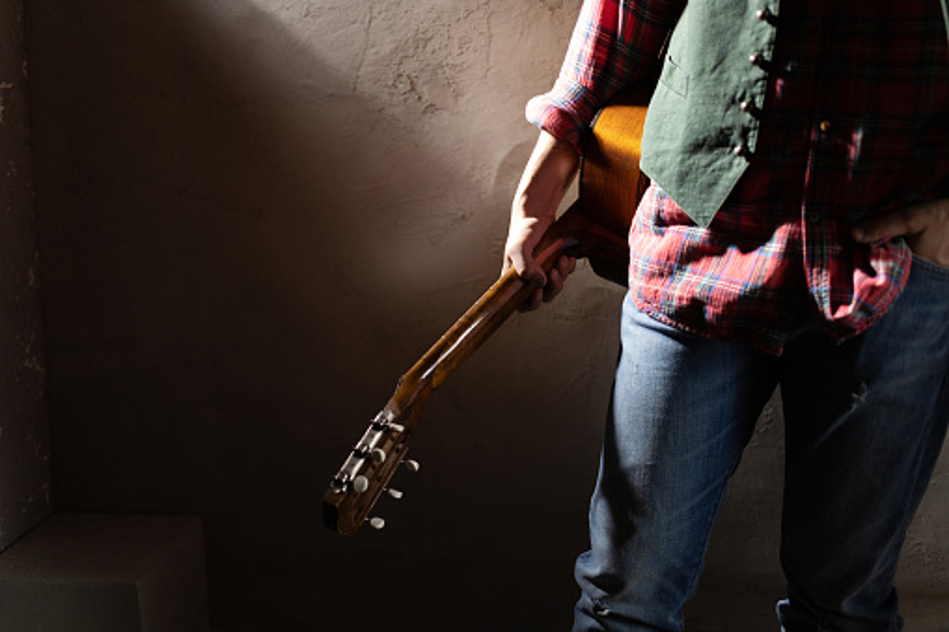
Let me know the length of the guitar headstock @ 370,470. 0.17 m
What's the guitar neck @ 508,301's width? 0.04 m
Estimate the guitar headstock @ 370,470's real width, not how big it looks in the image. 0.07 m
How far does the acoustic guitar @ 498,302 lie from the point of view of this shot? 1.86 m
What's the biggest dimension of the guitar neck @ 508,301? 0.36 m
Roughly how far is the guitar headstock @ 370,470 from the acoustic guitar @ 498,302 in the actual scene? 0.35 m
